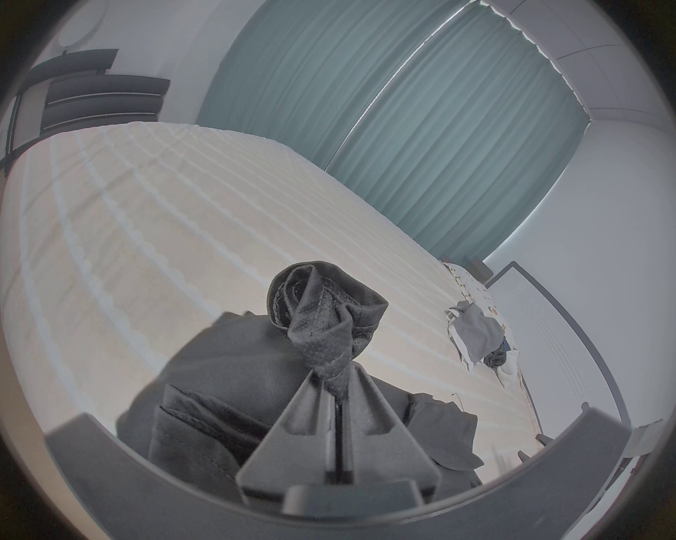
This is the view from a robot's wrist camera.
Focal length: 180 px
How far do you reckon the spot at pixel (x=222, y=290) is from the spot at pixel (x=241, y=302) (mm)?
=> It's about 27 mm.
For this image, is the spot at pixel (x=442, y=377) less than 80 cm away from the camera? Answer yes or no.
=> yes
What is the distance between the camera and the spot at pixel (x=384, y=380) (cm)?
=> That's 23.3 cm.
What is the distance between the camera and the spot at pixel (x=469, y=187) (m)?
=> I'd say 1.245 m.
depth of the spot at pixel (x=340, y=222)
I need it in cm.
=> Its depth is about 56.9 cm.
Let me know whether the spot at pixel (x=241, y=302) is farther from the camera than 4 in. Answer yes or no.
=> yes
